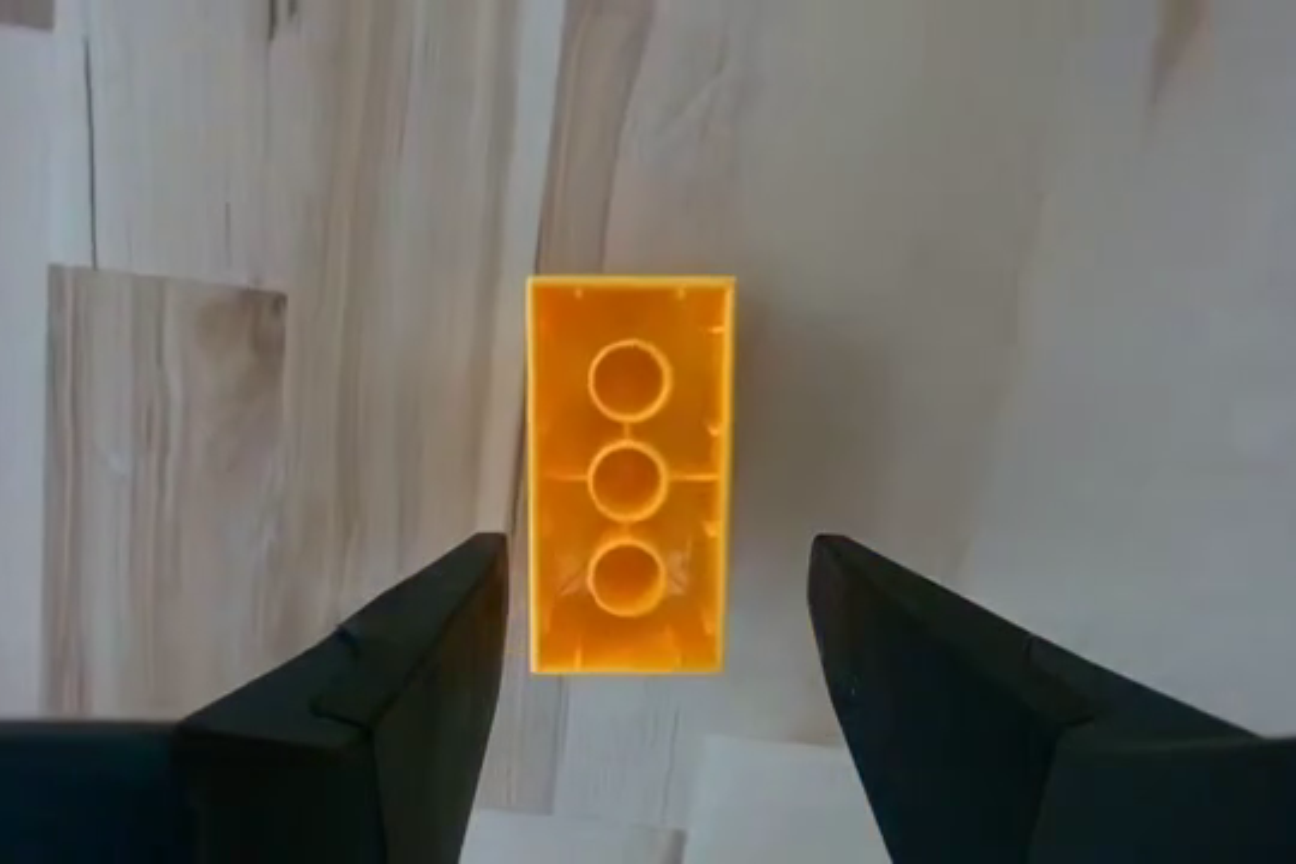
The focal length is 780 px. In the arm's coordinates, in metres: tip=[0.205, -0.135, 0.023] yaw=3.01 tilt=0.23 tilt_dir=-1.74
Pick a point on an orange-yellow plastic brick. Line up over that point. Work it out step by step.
Orange-yellow plastic brick: at (630, 471)
Spot straight below the gripper: (665, 550)
Offset right in the image ≈ -0.006 m
Offset up in the image ≈ 0.012 m
Image right, in the arm's axes = (cos(yaw), sin(yaw)) = (cos(3.01), sin(3.01)) = (-0.991, 0.131)
Image up, in the arm's axes = (-sin(yaw), cos(yaw)) = (-0.131, -0.991)
Move = offset right × image right + offset up × image up = -0.006 × (-0.991, 0.131) + 0.012 × (-0.131, -0.991) = (0.004, -0.013) m
Goal = tip + move = (0.205, -0.135) + (0.004, -0.013) = (0.209, -0.148) m
Distance to move = √(0.004² + (-0.013)²) = 0.014 m
Lined up before moving (within 0.02 m)? 0.014 < 0.02, so yes
